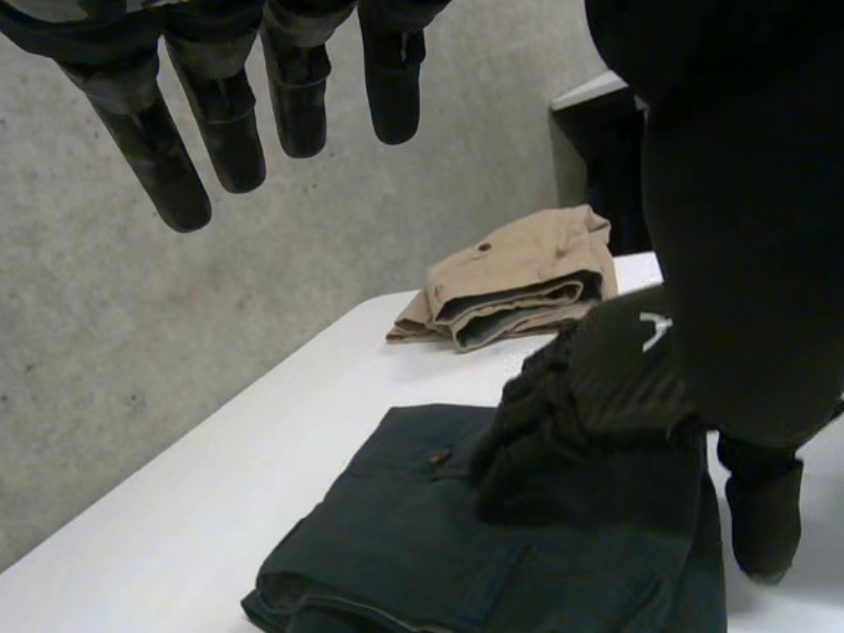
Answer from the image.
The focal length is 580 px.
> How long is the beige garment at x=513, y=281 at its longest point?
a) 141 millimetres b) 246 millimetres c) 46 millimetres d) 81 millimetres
b
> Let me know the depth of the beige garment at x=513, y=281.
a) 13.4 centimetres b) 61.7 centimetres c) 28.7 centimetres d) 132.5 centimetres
b
